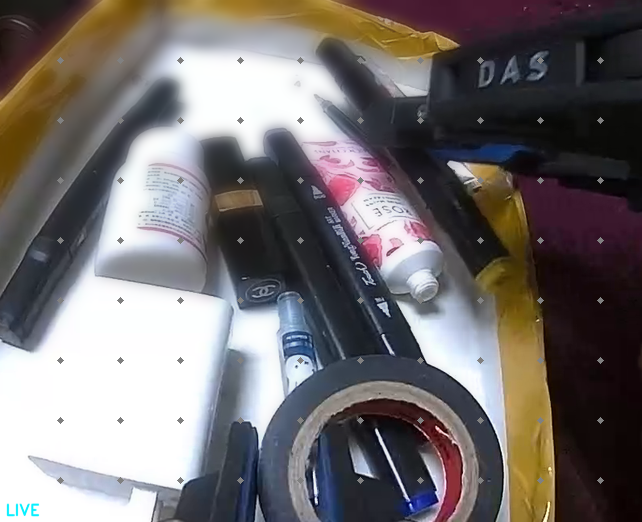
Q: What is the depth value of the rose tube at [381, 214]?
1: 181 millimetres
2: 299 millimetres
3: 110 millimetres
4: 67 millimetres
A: 1
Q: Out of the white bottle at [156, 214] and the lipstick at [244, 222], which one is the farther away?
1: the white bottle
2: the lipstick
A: 2
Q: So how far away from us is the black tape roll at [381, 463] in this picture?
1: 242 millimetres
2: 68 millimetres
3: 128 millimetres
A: 3
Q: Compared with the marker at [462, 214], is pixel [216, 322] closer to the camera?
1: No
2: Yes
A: 2
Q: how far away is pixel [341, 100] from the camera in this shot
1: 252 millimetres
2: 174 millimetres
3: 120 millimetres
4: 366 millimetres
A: 1
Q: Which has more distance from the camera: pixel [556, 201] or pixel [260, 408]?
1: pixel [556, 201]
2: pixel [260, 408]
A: 1
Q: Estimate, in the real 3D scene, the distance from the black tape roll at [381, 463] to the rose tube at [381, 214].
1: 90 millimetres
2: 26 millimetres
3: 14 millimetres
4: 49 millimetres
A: 1
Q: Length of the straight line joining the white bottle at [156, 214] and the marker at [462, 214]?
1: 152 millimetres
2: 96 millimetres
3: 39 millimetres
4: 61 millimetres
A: 2
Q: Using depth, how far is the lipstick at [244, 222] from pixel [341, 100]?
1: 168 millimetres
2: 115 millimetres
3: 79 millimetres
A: 2
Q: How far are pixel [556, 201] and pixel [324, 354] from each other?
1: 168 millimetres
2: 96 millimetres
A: 1
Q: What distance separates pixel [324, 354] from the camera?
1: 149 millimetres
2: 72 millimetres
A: 1
